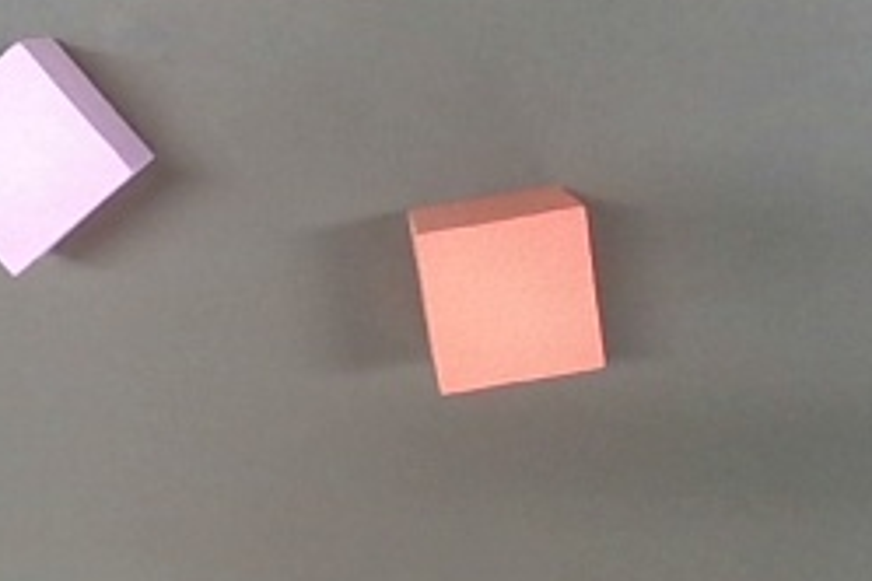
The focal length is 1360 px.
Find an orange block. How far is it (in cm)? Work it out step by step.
Location: (506, 267)
Opposite edges: (426, 302), (592, 274)
Apparent size = √((592 - 426)² + (302 - 274)²) = 168 px
Actual size ≈ 6.0 cm
Distance = focal length · actual size / apparent size = 1360 · 6.0 / 168 = 48.6 cm
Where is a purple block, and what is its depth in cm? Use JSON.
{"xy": [26, 152], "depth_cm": 48.7}
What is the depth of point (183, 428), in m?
0.568
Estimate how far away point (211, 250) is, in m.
0.552
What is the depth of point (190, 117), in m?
0.541
